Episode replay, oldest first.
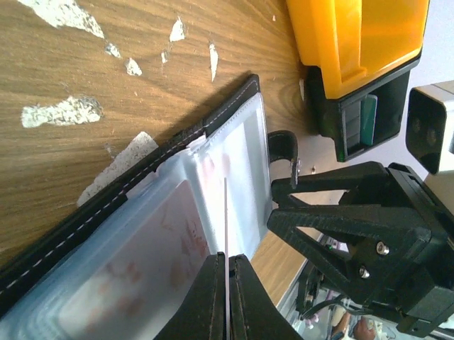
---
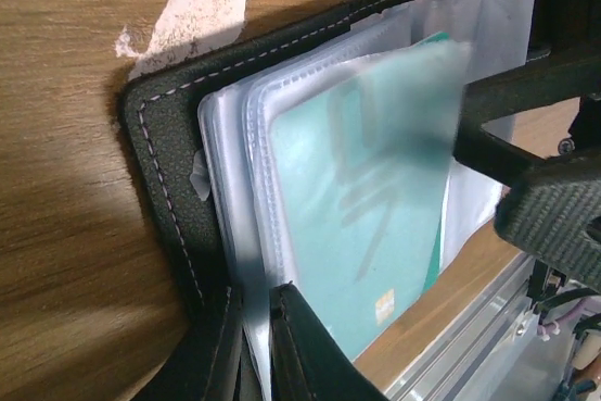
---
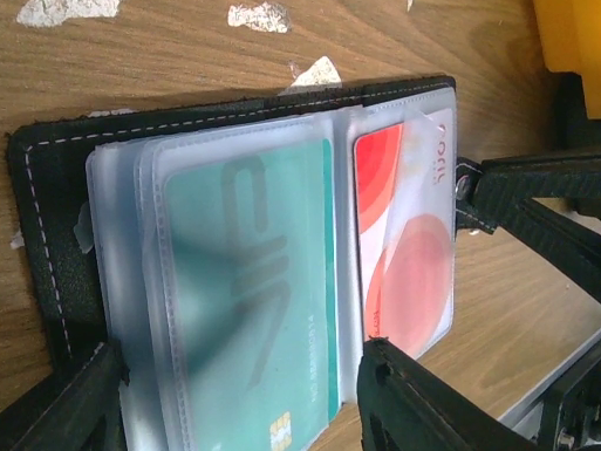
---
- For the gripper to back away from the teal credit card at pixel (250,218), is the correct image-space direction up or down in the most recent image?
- down
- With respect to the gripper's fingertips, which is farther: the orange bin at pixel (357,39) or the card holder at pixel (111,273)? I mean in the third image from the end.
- the orange bin
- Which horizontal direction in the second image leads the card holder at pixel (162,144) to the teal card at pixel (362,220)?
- right
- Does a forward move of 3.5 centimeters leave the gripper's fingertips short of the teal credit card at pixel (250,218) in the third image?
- nope
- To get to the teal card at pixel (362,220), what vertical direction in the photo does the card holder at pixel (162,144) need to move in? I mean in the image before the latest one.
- down
